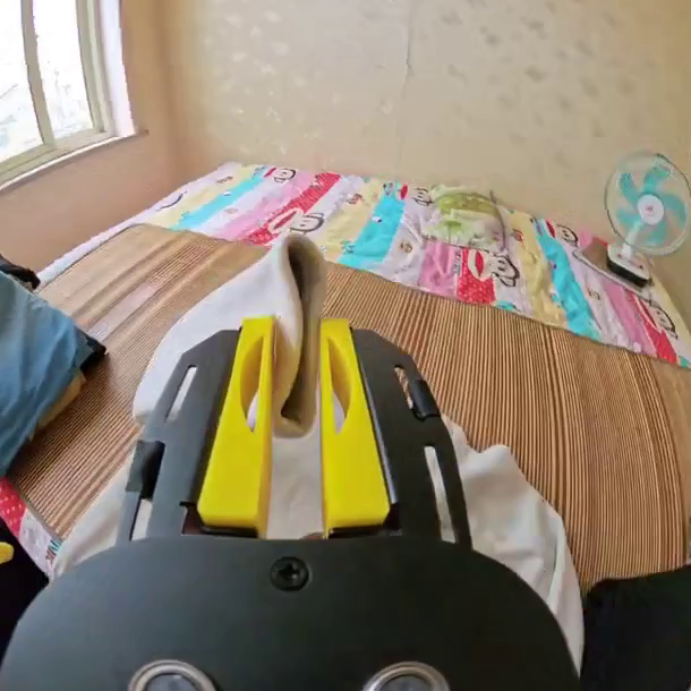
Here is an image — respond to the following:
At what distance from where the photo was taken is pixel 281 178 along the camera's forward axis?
4.725ft

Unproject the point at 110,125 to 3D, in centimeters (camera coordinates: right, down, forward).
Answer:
(-133.3, -130.6, 124.0)

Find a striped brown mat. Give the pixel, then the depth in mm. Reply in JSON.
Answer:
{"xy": [527, 419], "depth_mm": 574}

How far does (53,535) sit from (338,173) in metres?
1.757

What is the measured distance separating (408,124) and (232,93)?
977 millimetres

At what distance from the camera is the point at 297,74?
121.2 centimetres

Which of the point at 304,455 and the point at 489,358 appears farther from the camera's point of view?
the point at 489,358

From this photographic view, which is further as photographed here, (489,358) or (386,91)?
(386,91)

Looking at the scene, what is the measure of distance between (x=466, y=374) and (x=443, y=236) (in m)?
0.655

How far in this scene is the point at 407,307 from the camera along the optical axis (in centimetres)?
78.5

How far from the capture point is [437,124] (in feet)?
4.005

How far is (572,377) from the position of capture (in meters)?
0.659

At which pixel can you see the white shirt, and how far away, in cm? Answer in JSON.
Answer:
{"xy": [494, 522], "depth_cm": 41.7}

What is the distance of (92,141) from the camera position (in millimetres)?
1158

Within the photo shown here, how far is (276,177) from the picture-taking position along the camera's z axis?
57.08 inches

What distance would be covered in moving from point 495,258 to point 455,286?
0.268 metres

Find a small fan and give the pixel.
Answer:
(650, 213)

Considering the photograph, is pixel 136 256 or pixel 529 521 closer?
pixel 529 521

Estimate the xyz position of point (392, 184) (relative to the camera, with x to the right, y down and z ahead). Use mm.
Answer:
(249, -774, 1430)

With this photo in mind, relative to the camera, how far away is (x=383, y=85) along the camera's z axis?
1169mm
